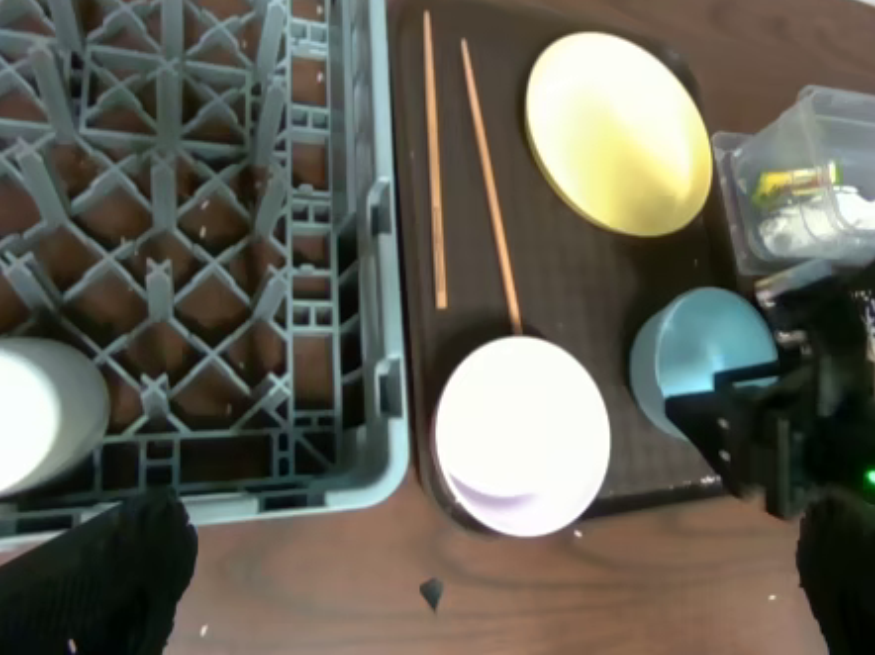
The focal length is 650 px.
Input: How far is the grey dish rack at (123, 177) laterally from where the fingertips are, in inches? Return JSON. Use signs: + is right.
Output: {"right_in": -8.2}
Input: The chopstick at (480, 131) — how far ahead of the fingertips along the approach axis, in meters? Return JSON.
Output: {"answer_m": 0.426}
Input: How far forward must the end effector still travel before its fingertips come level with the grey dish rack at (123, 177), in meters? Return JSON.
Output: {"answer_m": 0.289}
